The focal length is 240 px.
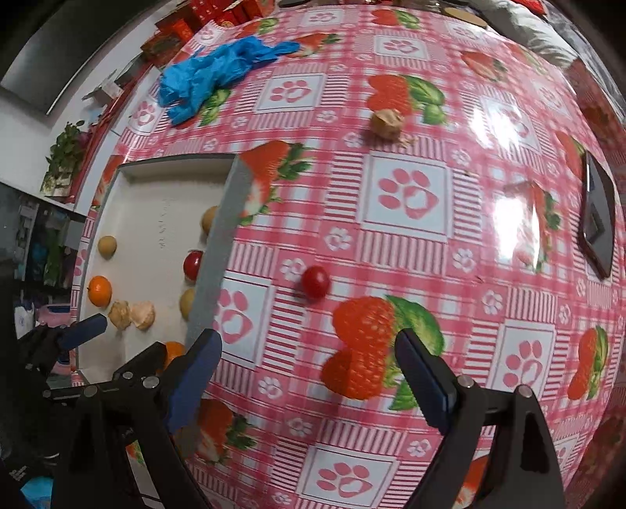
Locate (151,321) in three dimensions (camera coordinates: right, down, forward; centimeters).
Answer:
(-15.6, 5.3, 20.0)

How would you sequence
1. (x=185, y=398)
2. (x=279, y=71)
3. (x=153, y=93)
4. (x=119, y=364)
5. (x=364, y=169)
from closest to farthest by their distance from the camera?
(x=185, y=398) < (x=364, y=169) < (x=119, y=364) < (x=279, y=71) < (x=153, y=93)

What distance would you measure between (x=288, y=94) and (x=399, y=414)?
1.075ft

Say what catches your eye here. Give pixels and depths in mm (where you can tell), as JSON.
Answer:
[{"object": "husked brown fruit", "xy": [387, 123], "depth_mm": 163}, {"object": "dark phone", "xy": [597, 222]}, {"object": "loose red tomato", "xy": [315, 280], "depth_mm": 164}]

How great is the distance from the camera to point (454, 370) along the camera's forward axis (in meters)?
0.143

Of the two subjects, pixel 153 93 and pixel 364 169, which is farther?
pixel 153 93

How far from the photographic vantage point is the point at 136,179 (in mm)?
251

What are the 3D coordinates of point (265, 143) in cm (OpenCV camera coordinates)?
(-4.1, -12.3, 21.4)

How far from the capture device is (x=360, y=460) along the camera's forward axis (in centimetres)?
14.6

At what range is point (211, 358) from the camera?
0.100 meters

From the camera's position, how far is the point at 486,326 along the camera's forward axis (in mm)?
143

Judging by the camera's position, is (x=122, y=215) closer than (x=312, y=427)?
No

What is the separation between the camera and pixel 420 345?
0.093 meters

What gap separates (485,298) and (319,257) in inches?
5.36

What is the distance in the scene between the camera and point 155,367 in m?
0.136

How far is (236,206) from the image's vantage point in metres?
0.192

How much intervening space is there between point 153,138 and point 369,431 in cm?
44.2

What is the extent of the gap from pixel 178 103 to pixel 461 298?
1.443 feet
